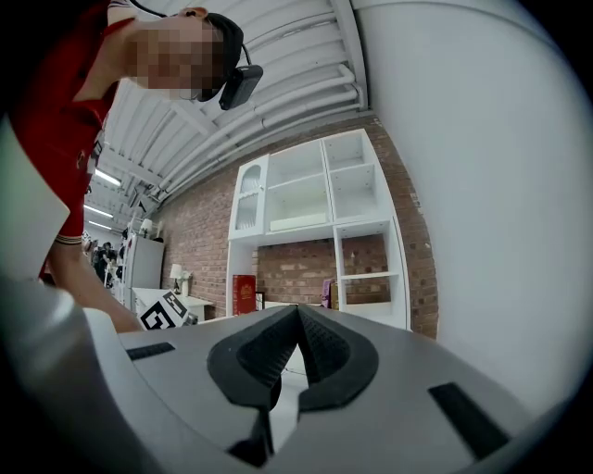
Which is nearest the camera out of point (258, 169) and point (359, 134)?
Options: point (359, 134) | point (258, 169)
point (359, 134)
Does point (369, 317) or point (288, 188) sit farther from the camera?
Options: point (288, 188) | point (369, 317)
point (288, 188)
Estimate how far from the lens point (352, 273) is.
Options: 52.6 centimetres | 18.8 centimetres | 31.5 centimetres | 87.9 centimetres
87.9 centimetres
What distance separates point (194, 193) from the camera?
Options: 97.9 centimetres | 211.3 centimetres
211.3 centimetres
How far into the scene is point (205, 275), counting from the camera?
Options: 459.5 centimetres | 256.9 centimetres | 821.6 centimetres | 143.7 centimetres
143.7 centimetres
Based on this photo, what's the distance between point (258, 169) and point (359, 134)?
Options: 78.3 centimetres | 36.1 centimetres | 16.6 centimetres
78.3 centimetres
